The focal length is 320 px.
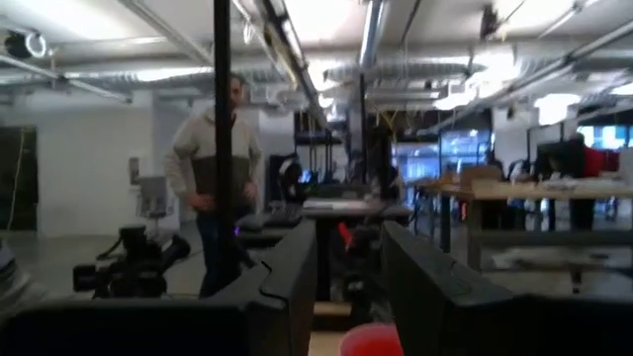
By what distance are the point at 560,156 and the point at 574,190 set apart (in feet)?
5.46

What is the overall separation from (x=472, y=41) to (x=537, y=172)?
193.7 cm

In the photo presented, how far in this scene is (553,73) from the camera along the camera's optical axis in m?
4.29

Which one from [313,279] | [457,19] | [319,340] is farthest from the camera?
[457,19]

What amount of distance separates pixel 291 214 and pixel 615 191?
2.30m

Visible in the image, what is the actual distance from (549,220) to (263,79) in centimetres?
416.1

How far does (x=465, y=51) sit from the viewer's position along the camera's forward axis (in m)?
4.35

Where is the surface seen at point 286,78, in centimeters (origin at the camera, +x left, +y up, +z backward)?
(51.1, 155.9, -497.4)

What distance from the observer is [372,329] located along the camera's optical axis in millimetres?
527

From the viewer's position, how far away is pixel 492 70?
175.69 inches

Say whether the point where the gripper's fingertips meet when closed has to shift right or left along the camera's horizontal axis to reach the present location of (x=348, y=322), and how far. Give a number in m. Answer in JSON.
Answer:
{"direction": "right", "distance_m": 0.068}

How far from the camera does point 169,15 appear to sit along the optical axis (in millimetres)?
3702

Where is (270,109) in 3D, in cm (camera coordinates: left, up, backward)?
(85.6, 123.1, -564.6)

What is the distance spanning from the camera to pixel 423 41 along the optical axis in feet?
14.23

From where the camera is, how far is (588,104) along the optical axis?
515.2cm

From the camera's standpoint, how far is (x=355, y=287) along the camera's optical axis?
0.68 meters

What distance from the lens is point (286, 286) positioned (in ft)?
0.21

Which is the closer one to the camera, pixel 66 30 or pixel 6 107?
pixel 66 30

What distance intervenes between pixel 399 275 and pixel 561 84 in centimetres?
629.0

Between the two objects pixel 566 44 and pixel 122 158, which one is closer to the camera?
pixel 566 44

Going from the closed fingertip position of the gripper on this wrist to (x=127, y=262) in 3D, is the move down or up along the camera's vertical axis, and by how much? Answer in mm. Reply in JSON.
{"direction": "down", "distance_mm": 177}

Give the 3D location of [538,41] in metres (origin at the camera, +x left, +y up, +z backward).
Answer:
(-2.858, 1.807, -4.156)

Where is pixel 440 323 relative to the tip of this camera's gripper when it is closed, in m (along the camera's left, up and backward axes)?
(-0.014, -0.011, 0.044)

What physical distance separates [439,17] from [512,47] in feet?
4.08

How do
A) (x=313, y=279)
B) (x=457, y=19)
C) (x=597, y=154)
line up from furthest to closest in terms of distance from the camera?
(x=457, y=19) → (x=597, y=154) → (x=313, y=279)

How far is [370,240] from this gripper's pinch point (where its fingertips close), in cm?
65.1

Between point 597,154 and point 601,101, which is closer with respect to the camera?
point 597,154
